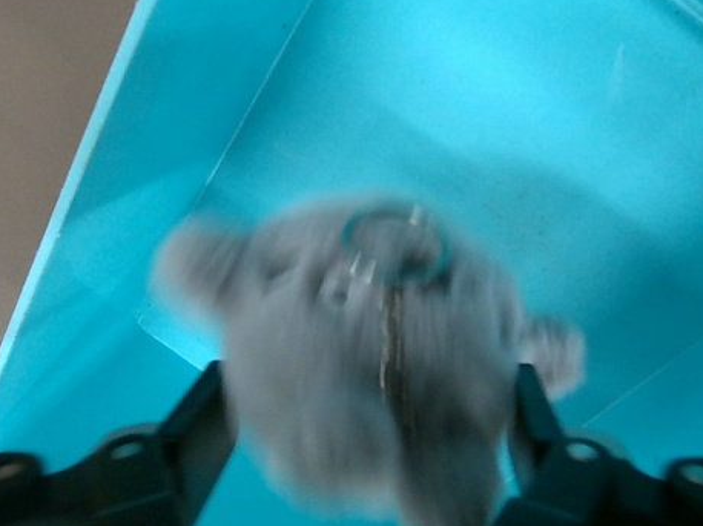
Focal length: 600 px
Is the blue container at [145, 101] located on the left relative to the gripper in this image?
Yes.
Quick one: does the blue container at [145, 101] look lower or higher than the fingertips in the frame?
Higher.
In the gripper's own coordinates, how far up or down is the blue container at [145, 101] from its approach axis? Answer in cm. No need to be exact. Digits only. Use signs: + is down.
-8
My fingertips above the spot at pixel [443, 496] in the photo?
Yes.
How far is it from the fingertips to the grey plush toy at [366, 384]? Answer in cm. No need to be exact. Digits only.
2
